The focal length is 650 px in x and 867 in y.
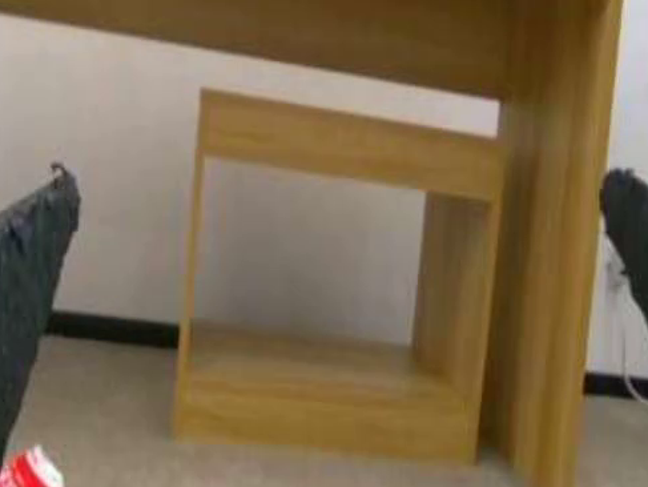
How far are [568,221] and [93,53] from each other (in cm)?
114.4

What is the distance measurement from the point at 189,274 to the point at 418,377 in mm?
532

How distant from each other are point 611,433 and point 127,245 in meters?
1.24

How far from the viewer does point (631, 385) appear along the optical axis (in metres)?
1.91

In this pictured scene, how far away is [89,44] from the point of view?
5.157 ft

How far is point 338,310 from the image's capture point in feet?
5.61

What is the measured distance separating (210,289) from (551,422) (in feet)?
2.81

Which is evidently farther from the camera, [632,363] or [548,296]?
[632,363]

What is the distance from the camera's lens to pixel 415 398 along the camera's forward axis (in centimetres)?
127.3

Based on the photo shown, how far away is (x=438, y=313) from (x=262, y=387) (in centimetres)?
45.4

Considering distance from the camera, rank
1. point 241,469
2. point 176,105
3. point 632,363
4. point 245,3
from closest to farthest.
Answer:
point 241,469
point 245,3
point 176,105
point 632,363

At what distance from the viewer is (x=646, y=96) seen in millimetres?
1850

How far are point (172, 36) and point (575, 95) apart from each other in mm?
789

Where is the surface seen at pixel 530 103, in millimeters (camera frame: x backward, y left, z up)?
(-1326, -419, 217)

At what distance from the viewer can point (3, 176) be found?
1544 millimetres

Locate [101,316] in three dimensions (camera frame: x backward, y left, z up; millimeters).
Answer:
(-1600, 563, -136)

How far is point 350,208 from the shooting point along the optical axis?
5.598 ft

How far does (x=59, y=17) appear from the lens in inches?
49.67

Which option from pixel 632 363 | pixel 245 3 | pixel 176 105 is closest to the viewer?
pixel 245 3

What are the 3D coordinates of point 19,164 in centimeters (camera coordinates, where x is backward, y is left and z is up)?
(-155.0, 75.9, 14.8)

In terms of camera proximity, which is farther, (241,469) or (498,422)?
(498,422)

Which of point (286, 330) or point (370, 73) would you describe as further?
point (286, 330)

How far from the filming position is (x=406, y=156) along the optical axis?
1.22 metres
